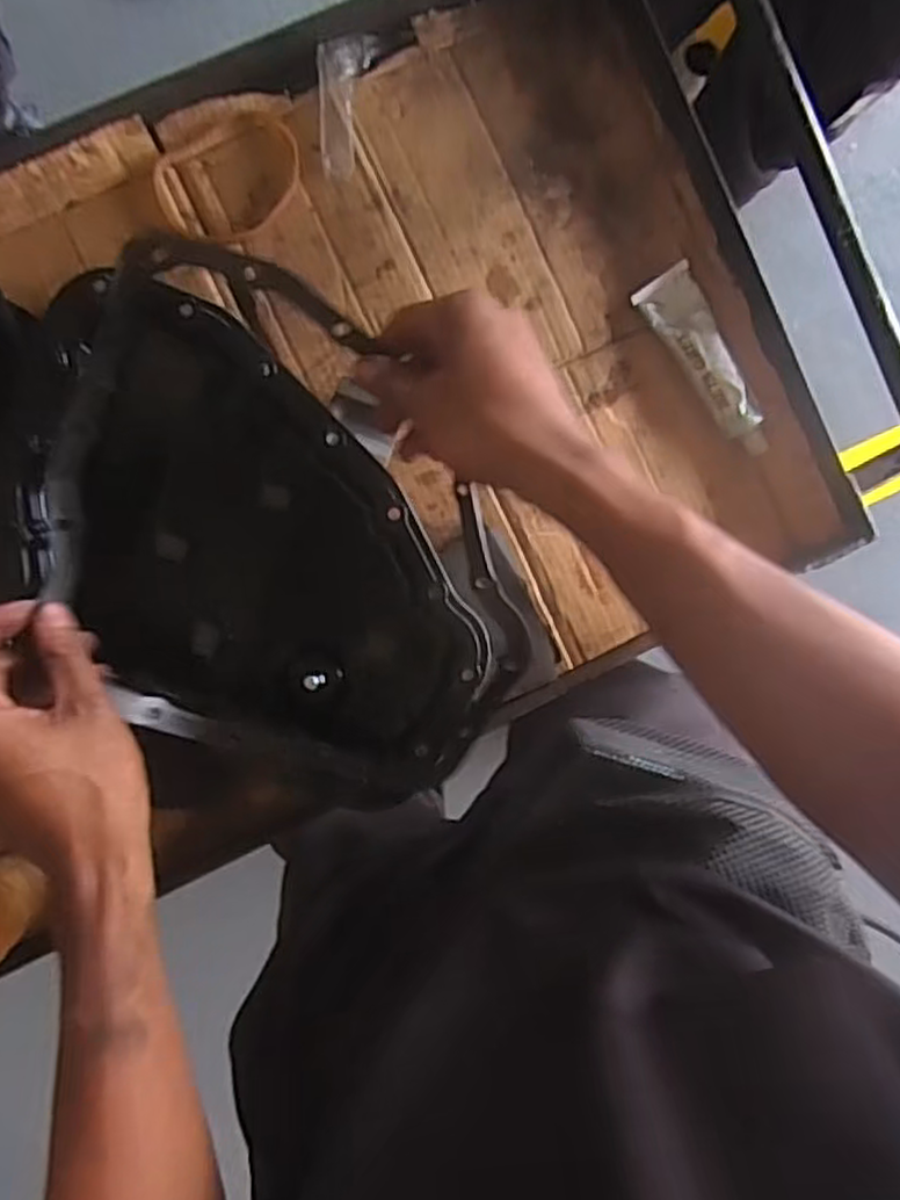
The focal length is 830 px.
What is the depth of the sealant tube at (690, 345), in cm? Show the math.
Endpoints: (649, 282), (766, 447)
True span ≈ 14.2 cm
Apparent span = √((766 - 649)² + (447 - 282)²) = 202 px
Distance = focal length × true span / apparent span = 830 × 14.2 / 202 = 58.3 cm
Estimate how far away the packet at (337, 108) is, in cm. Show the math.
Endpoints: (347, 35), (346, 180)
True span ≈ 9.7 cm
Apparent span = √((347 - 346)² + (180 - 35)²) = 145 px
Distance = focal length × true span / apparent span = 830 × 9.7 / 145 = 55.5 cm
